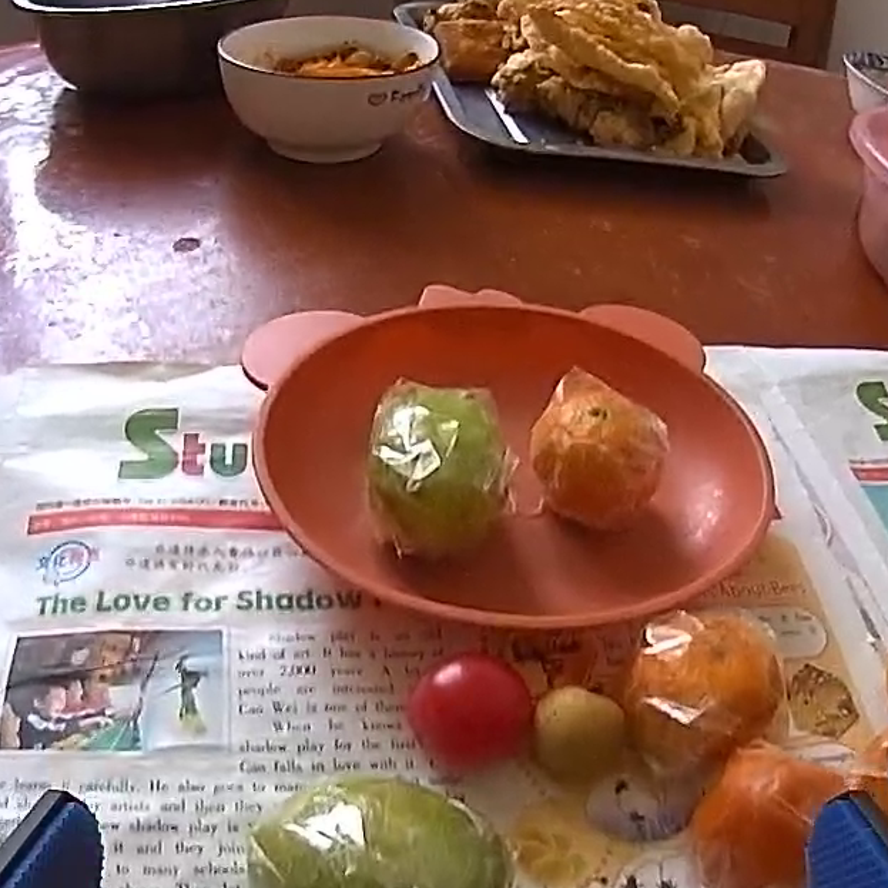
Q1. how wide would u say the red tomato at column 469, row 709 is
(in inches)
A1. I'd put it at 1.1in.

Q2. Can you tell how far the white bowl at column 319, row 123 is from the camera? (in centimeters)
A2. Its depth is about 37.3cm.

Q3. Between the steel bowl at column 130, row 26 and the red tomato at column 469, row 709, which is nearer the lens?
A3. Looks like the red tomato.

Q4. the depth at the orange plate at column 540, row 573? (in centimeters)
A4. Estimated at 25.1cm.

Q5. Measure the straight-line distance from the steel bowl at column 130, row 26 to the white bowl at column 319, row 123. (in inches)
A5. Approximately 5.4in.

